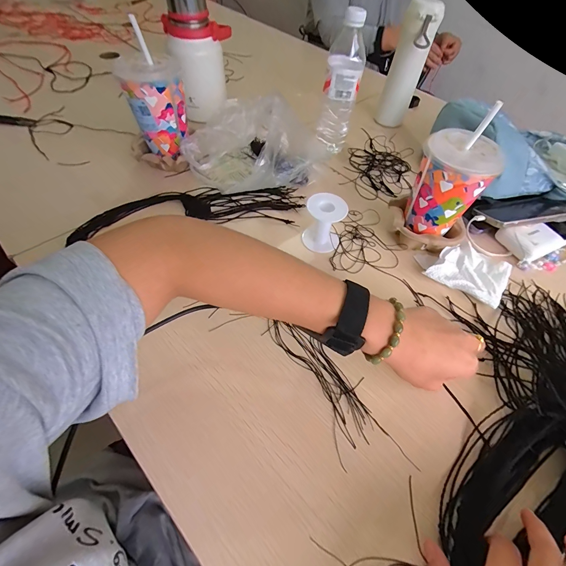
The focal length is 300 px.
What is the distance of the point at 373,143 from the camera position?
0.635m

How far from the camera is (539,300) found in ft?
1.367

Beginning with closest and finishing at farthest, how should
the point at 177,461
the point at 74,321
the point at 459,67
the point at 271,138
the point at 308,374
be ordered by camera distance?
the point at 74,321 → the point at 177,461 → the point at 308,374 → the point at 271,138 → the point at 459,67

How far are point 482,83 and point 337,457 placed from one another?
172.7 cm

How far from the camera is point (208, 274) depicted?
237 mm

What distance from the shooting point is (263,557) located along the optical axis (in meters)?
0.260

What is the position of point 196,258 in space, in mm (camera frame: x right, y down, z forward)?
(-67, -19, 236)

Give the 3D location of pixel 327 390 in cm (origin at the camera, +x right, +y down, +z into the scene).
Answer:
(5.0, 11.8, 33.5)

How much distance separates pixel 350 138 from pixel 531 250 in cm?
39.4

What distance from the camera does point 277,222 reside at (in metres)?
0.489

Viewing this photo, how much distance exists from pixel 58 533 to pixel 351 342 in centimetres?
23.4

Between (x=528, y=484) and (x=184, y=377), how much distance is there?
0.371 metres

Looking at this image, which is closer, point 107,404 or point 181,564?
point 107,404

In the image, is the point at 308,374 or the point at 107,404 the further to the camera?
the point at 308,374

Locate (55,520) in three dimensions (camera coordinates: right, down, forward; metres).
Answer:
(-0.146, 0.152, 0.208)

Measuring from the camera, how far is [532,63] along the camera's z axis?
1.199 metres

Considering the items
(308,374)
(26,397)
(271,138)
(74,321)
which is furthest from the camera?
(271,138)

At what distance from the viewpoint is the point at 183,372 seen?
13.48 inches

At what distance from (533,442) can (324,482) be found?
0.688ft

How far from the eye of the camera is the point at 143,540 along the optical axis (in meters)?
0.346

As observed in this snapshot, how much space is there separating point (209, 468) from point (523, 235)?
21.20 inches

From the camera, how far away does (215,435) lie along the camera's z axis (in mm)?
307

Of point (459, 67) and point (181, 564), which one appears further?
point (459, 67)
